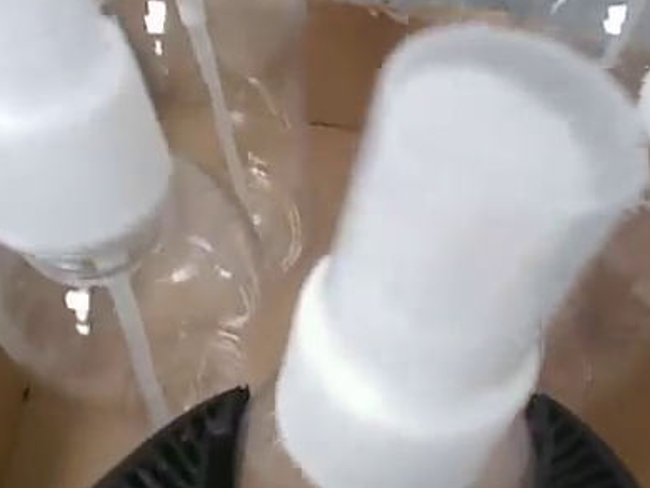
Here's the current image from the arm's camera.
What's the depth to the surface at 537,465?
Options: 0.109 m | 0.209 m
0.109 m
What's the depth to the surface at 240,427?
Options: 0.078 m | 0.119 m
0.119 m
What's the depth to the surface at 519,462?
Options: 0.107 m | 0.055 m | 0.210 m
0.107 m
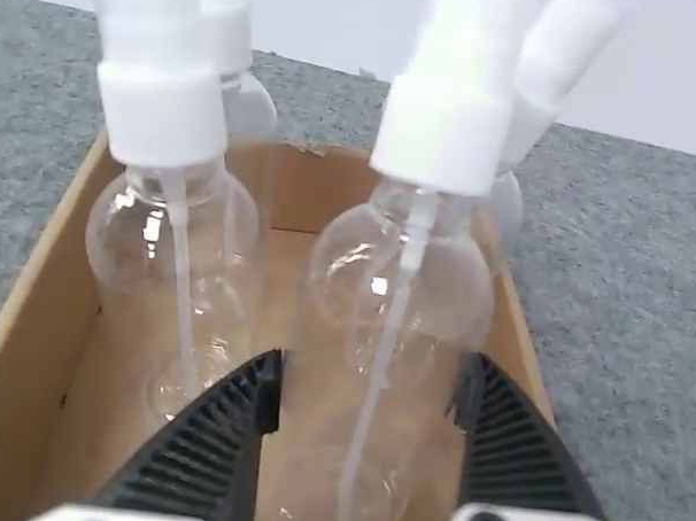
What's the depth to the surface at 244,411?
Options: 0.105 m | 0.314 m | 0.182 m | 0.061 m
0.105 m
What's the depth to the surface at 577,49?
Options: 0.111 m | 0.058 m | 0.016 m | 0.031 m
0.111 m
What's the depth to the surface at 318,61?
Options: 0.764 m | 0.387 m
0.387 m
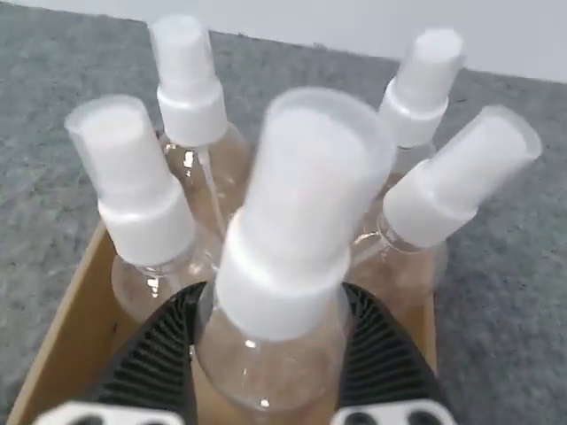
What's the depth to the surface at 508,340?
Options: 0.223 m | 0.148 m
0.223 m
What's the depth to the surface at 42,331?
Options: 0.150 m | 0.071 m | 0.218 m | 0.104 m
0.218 m
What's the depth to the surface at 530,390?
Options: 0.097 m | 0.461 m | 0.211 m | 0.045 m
0.211 m
